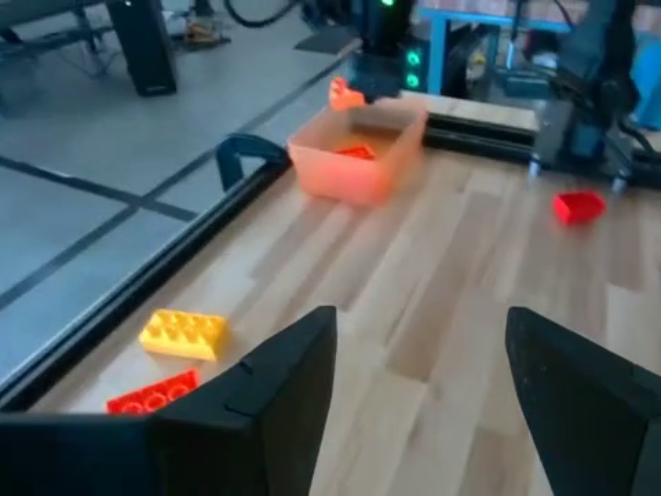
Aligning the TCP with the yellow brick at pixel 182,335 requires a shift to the left.
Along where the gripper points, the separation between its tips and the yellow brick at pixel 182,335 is 22.4 centimeters.
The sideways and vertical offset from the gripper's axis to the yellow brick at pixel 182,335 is 18.1 centimeters to the left and 13.4 centimeters down.
